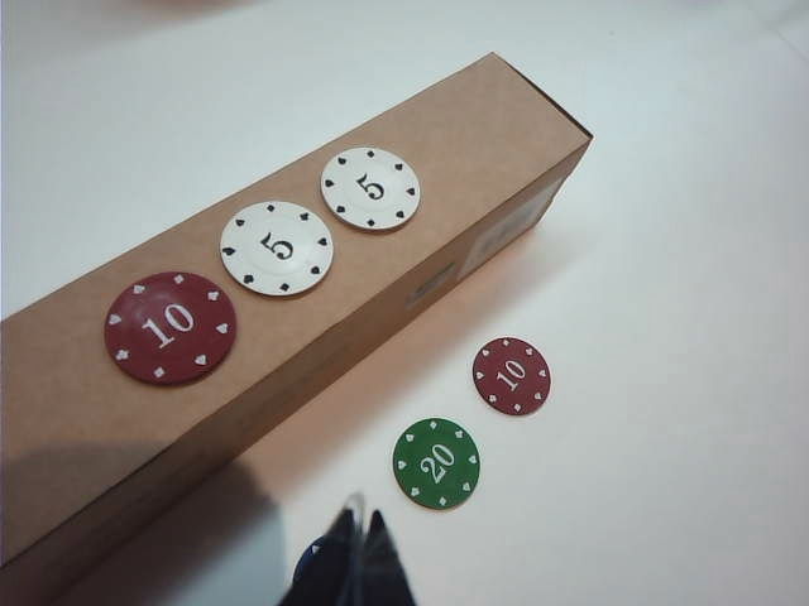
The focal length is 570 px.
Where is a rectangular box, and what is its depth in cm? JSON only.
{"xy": [103, 447], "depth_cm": 16.6}
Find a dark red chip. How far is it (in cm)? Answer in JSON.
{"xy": [170, 327], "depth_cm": 18.2}
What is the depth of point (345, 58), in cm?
34.2
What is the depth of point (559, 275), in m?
0.307
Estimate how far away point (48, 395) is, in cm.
16.9
